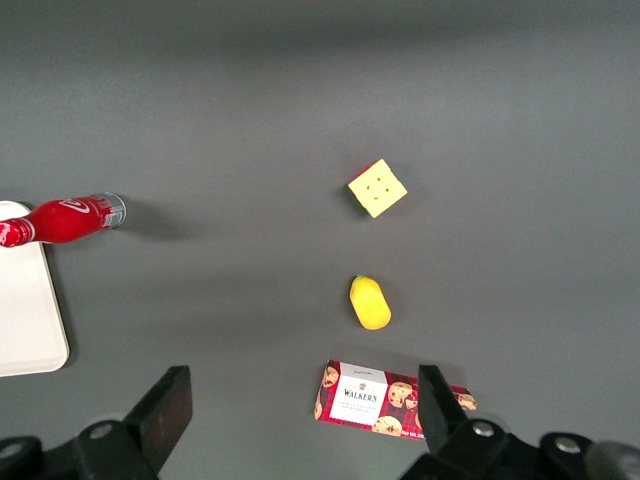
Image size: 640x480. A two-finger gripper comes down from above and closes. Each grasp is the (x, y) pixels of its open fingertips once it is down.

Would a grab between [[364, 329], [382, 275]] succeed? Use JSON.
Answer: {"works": true}

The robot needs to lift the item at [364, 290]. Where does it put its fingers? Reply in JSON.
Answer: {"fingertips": [[348, 309], [388, 291]]}

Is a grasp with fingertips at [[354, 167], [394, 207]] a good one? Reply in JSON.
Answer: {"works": true}

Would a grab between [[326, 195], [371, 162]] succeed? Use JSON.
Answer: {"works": false, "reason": "finger_hits_object"}

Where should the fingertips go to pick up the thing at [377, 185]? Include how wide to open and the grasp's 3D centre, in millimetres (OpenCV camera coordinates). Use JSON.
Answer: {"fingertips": [[352, 205], [395, 170]], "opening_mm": 77, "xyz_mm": [68, -73, 534]}

